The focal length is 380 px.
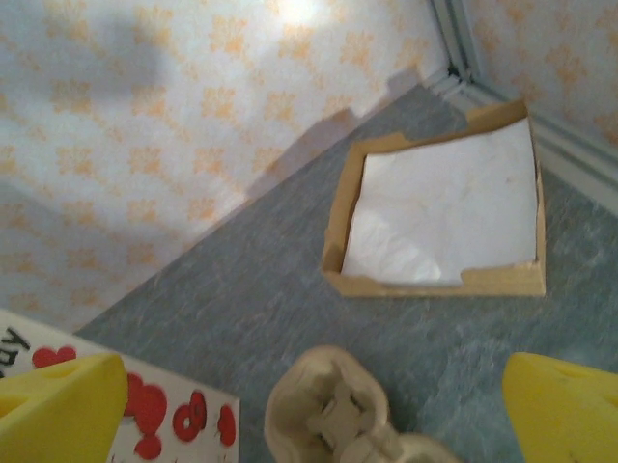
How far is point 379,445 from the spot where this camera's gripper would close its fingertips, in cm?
23.9

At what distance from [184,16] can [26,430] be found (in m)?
0.523

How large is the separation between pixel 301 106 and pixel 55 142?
1.167 feet

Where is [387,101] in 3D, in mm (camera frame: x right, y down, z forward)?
(125, -212, 631)

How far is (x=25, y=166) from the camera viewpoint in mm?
528

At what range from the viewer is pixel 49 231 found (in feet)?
1.961

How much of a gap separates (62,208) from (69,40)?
0.252 meters

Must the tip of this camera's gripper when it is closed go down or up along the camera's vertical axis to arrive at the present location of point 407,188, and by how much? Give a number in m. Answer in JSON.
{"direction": "up", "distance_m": 0.084}

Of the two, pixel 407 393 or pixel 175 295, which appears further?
pixel 175 295

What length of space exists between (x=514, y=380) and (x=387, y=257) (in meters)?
0.327

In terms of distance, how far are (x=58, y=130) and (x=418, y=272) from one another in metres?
0.507

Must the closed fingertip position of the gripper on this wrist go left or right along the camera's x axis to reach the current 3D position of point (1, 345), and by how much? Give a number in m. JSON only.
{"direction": "left", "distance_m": 0.208}

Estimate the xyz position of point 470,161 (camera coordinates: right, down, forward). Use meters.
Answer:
(0.182, -0.077, 0.434)

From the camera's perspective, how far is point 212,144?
1.935ft

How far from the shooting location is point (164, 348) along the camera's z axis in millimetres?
550

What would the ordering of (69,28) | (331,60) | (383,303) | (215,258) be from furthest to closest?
(215,258) > (331,60) > (69,28) > (383,303)

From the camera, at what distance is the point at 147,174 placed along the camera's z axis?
1.927ft

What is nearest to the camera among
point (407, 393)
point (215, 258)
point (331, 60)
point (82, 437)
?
point (82, 437)

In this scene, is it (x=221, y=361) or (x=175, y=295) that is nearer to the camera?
(x=221, y=361)

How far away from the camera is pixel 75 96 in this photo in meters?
0.494

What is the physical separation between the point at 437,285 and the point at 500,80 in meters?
0.373

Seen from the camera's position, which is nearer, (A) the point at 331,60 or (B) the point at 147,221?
(A) the point at 331,60

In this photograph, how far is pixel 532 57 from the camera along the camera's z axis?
46.8 centimetres

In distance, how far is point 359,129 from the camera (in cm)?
61.0

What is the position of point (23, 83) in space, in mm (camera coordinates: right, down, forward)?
(-362, -182, 468)

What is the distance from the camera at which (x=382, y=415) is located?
29.4cm

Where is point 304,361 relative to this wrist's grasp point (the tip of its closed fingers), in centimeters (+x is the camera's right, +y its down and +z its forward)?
(-0.8, 9.0, 26.2)
